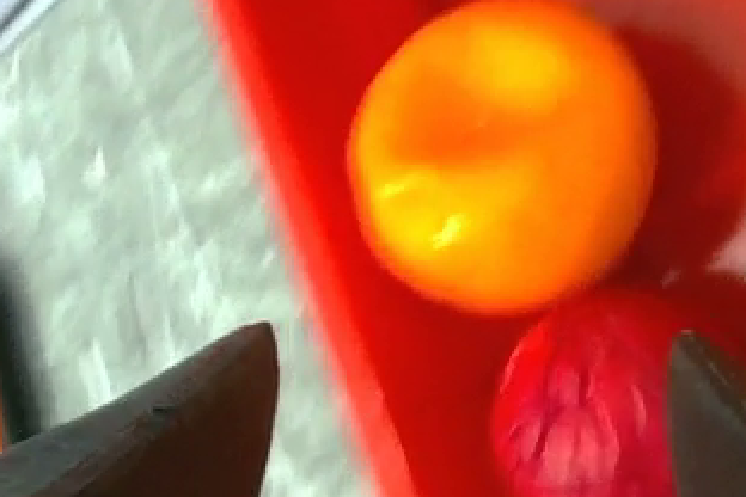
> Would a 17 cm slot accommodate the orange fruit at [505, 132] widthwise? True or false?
true
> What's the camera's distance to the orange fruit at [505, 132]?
~0.231 m
